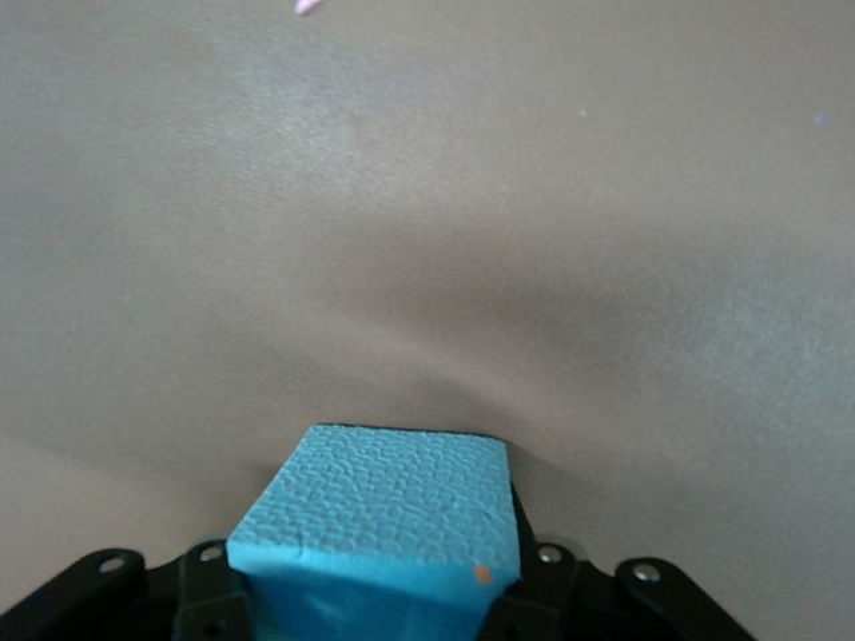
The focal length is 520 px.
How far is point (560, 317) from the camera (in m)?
0.148
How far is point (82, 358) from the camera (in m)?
0.162
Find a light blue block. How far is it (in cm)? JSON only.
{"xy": [381, 534], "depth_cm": 10.4}
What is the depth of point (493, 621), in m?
0.086
